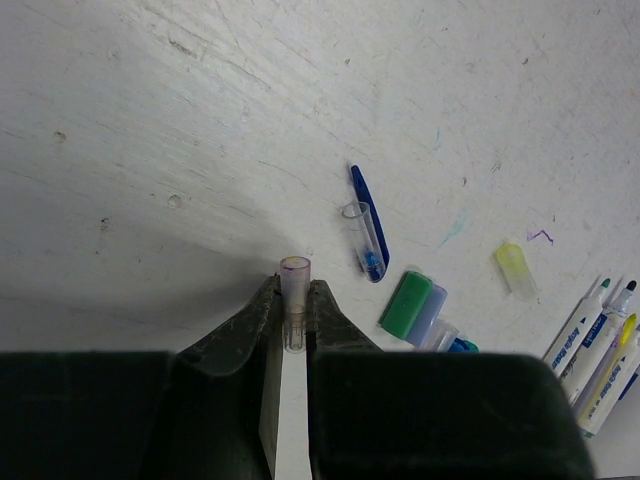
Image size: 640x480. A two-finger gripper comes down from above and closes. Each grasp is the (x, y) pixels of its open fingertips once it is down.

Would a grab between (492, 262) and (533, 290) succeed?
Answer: No

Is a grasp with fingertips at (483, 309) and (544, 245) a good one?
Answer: Yes

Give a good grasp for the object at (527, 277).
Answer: [[491, 293], [532, 251]]

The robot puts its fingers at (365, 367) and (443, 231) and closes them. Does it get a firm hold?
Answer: Yes

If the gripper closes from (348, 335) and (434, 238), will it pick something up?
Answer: No

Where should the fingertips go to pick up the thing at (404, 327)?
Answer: [[387, 372], [437, 230]]

